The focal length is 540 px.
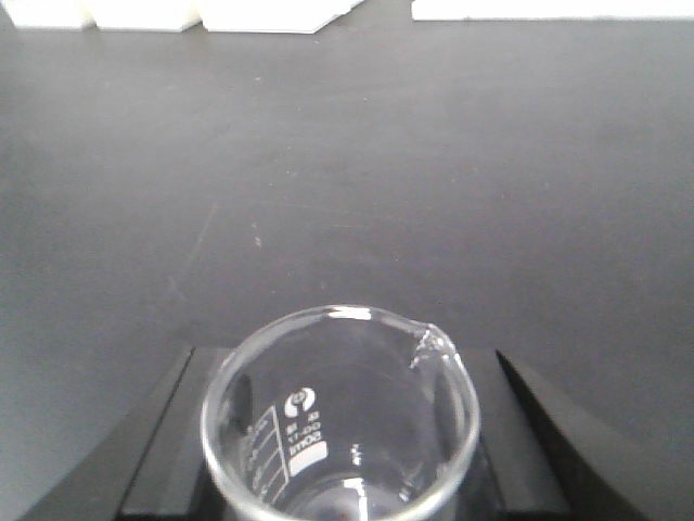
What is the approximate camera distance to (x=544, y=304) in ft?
0.674

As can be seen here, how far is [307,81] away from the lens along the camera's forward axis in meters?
0.430

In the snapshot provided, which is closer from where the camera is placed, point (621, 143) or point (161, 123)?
point (621, 143)

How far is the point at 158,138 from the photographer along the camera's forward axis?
38.0 cm

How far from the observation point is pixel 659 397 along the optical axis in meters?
0.167

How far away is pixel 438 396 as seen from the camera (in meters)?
0.097

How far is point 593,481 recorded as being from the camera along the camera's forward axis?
6.6 cm

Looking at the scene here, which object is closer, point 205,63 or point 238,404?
point 238,404

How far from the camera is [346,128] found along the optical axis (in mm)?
353

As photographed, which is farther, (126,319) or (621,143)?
(621,143)

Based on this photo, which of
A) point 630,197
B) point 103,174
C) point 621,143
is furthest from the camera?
point 103,174

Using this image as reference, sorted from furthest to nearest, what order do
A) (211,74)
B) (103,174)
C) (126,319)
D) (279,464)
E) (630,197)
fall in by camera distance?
(211,74) > (103,174) > (630,197) > (126,319) > (279,464)

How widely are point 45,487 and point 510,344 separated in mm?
157

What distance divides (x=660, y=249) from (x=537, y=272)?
0.052 m

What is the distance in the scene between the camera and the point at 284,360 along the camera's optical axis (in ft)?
0.340

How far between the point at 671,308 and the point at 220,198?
0.727 feet

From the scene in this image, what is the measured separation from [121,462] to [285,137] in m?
0.297

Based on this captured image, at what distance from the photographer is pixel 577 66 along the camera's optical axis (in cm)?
38.6

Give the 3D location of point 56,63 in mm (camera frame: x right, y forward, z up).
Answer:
(-298, 558, 183)

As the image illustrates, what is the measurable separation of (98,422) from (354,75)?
324 millimetres

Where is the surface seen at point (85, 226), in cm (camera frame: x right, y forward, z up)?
(-14.4, 29.8, 0.8)

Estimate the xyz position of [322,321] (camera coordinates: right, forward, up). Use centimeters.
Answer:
(-0.5, 10.8, -1.6)

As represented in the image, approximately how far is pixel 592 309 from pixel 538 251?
3.9 centimetres
